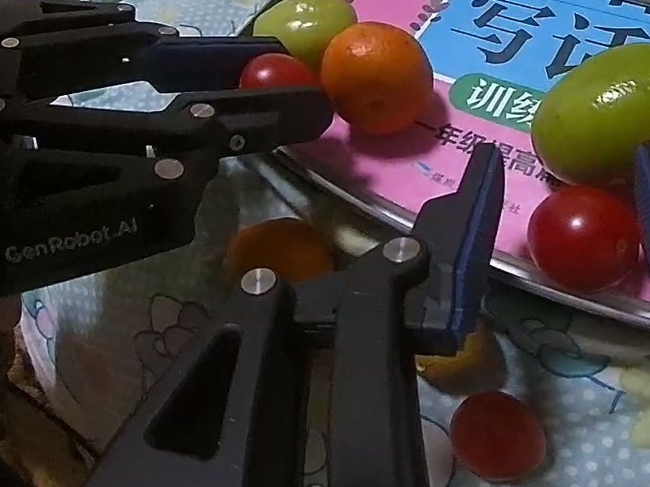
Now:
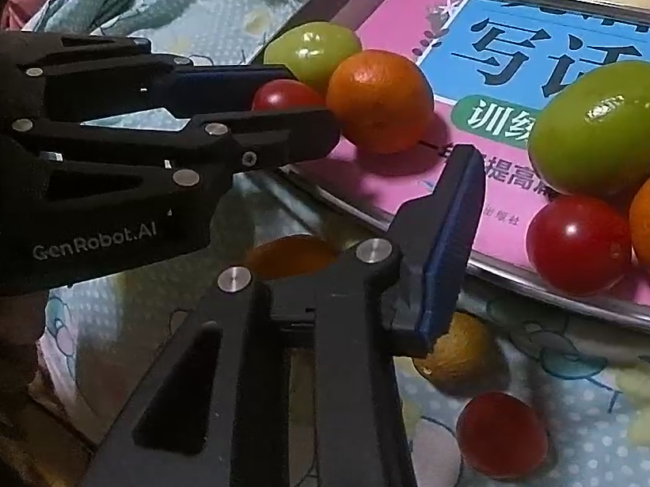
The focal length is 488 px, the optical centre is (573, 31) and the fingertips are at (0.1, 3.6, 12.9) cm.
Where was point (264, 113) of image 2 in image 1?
[253, 92]
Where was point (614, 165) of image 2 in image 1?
[621, 154]
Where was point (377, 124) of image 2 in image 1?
[374, 103]
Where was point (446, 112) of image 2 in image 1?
[444, 90]
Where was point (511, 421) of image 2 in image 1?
[508, 420]
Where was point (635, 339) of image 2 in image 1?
[641, 338]
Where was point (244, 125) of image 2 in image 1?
[232, 106]
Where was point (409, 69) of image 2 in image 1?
[409, 43]
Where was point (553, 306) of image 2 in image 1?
[556, 302]
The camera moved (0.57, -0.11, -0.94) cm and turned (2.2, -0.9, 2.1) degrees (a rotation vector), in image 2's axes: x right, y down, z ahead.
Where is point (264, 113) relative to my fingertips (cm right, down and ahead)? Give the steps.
Same point in image 1: (253, 92)
Lens distortion: too large to triangulate
Estimated depth ≈ 12.7 cm
Right of the camera ≈ -9.6 cm
Down from the camera ≈ 2.5 cm
Offset = (right, down, depth) - fingertips = (-9.6, 2.5, 12.7) - (0.1, 3.6, 12.9) = (-9.7, -1.1, -0.2) cm
Would the fingertips close on that exact spot? no
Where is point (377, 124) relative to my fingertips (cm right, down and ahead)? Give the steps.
Same point in image 1: (374, 103)
Lens distortion: too large to triangulate
Estimated depth ≈ 16.3 cm
Right of the camera ≈ -7.1 cm
Down from the camera ≈ 3.3 cm
Offset = (right, down, depth) - fingertips = (-7.1, 3.3, 16.3) - (0.1, 3.6, 12.9) = (-7.2, -0.3, 3.4) cm
Would the fingertips close on that exact spot? no
